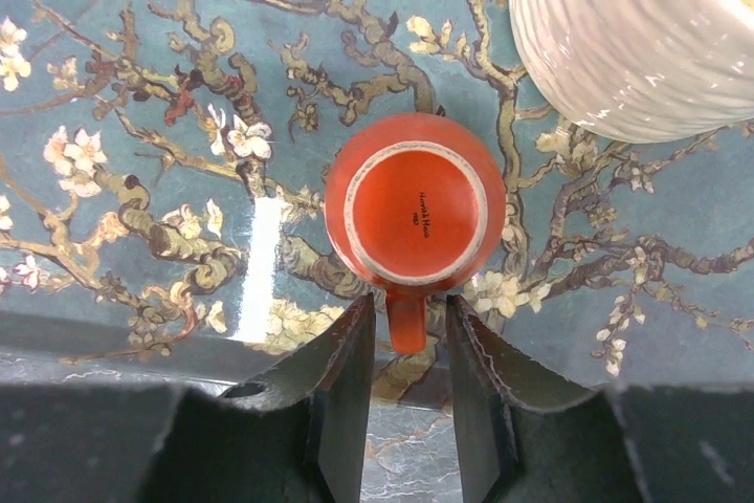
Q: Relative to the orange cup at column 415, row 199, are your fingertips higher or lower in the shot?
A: lower
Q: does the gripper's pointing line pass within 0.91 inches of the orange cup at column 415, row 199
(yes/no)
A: no
